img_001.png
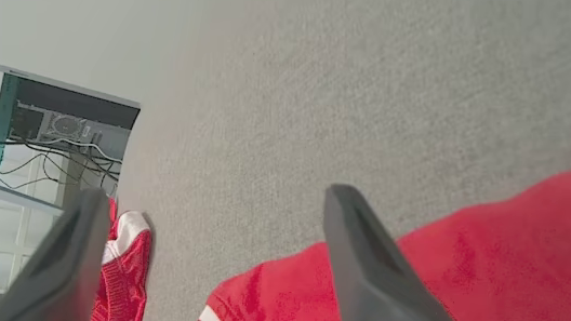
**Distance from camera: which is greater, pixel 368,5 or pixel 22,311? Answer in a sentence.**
Between pixel 368,5 and pixel 22,311, the object deeper in the scene is pixel 368,5.

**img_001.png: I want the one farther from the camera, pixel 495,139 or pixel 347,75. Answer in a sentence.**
Checking pixel 495,139 against pixel 347,75, the farther from the camera turns out to be pixel 347,75.

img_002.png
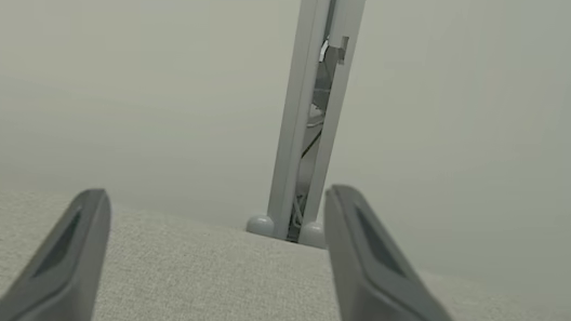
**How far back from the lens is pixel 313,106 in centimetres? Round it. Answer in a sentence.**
Judging by eye, pixel 313,106 is 71 centimeters from the camera.

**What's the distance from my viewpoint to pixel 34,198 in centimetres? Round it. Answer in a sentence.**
The depth of pixel 34,198 is 45 centimeters.

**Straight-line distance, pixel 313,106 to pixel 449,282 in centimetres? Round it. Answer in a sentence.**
The 3D distance between pixel 313,106 and pixel 449,282 comes to 32 centimeters.

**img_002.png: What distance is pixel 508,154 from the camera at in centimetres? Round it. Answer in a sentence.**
From the lens, pixel 508,154 is about 69 centimeters away.

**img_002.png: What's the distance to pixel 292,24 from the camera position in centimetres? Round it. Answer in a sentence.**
Pixel 292,24 lies at roughly 66 centimeters from the camera.

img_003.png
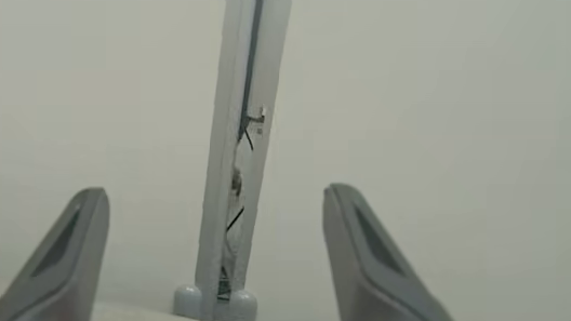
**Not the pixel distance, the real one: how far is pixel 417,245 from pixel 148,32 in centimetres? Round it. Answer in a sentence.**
The estimated distance from pixel 148,32 to pixel 417,245 is 43 centimeters.

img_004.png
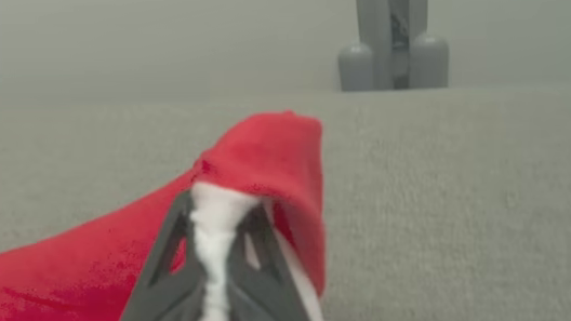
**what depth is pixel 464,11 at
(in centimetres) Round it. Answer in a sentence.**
The camera's distance to pixel 464,11 comes out to 57 centimeters.

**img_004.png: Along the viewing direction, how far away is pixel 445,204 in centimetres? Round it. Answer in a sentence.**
The camera depth at pixel 445,204 is 24 centimeters.

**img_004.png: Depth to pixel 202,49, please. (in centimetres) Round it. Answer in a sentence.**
The z-distance from the camera to pixel 202,49 is 63 centimeters.

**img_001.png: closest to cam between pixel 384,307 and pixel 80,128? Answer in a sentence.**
Of the two, pixel 384,307 and pixel 80,128, the one nearest the camera is pixel 384,307.

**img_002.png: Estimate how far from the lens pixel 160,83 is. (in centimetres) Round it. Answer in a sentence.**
Pixel 160,83 is at a depth of 70 centimeters.

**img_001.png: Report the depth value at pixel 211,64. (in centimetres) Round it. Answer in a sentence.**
Along the camera's viewing axis, pixel 211,64 is 41 centimeters out.

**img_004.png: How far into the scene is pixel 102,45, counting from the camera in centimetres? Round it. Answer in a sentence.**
The depth of pixel 102,45 is 64 centimeters.

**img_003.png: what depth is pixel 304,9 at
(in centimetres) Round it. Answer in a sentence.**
The camera depth at pixel 304,9 is 63 centimeters.

